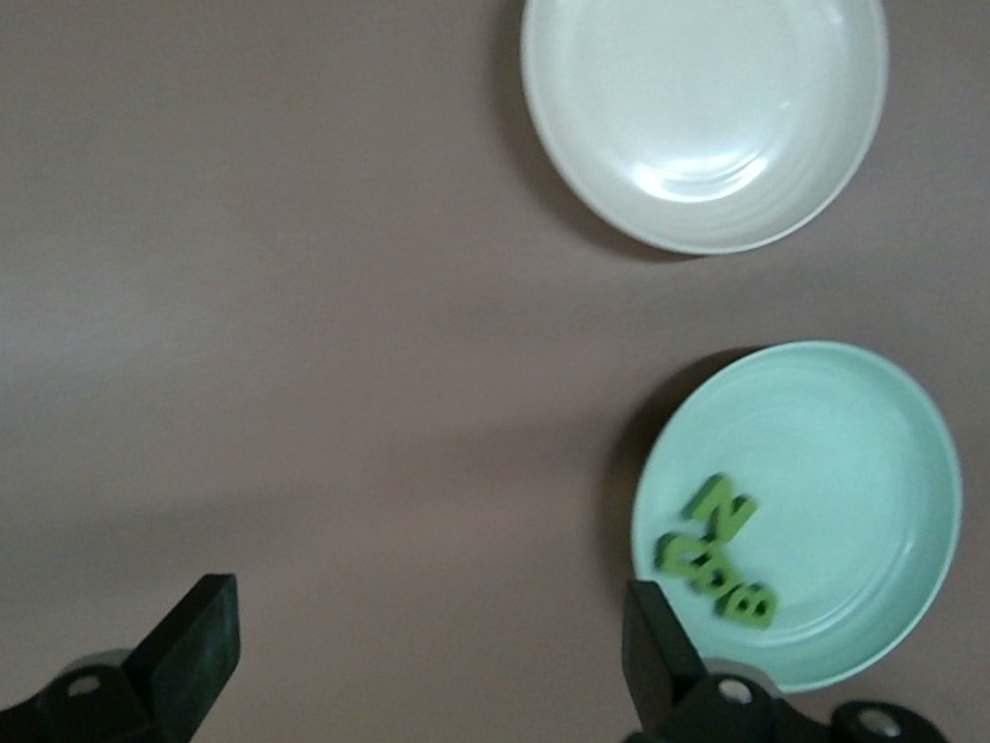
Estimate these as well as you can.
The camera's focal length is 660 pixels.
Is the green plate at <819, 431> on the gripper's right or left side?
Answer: right
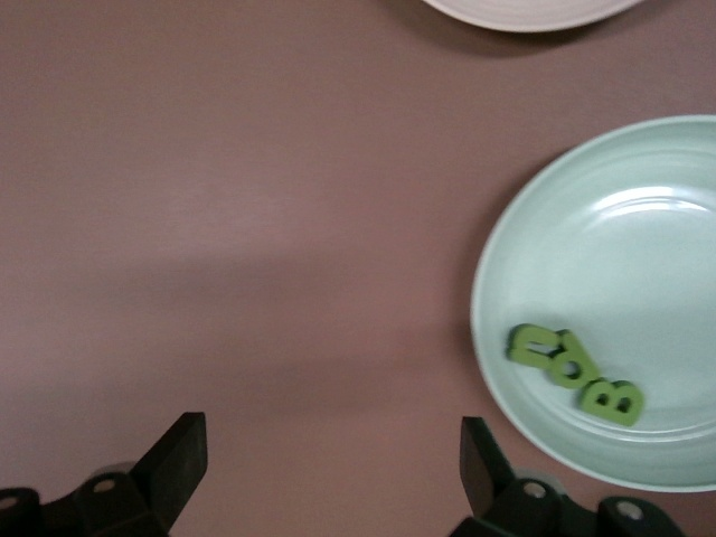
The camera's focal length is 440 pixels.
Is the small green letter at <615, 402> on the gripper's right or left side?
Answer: right
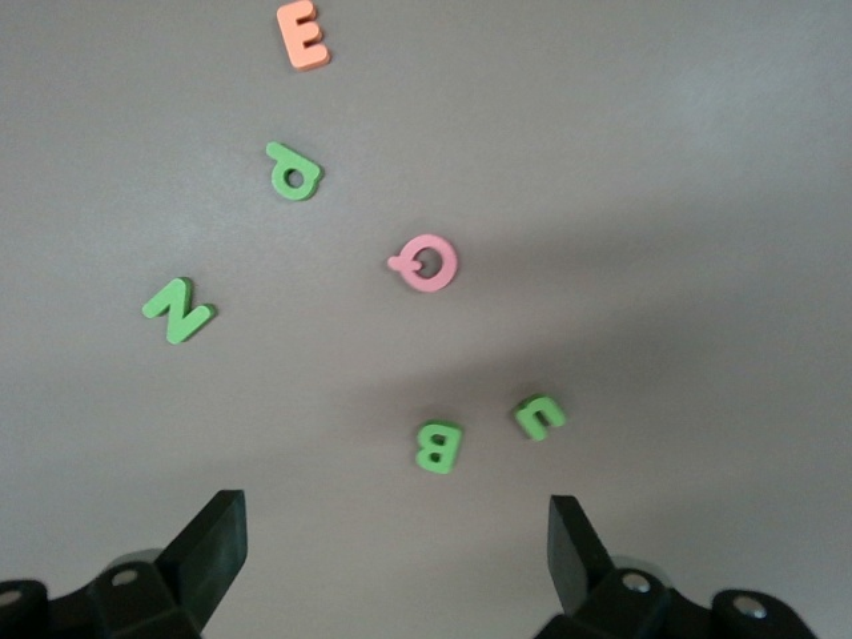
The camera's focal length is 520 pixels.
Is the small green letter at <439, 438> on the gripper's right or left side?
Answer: right
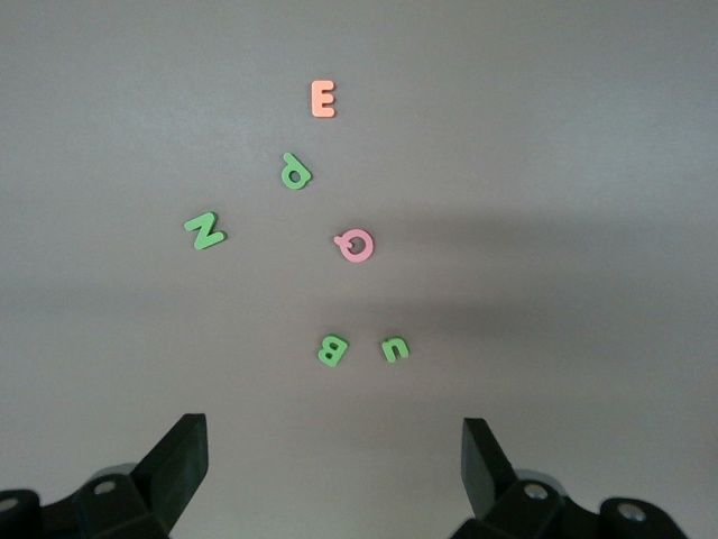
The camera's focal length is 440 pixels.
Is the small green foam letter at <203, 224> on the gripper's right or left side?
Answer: left
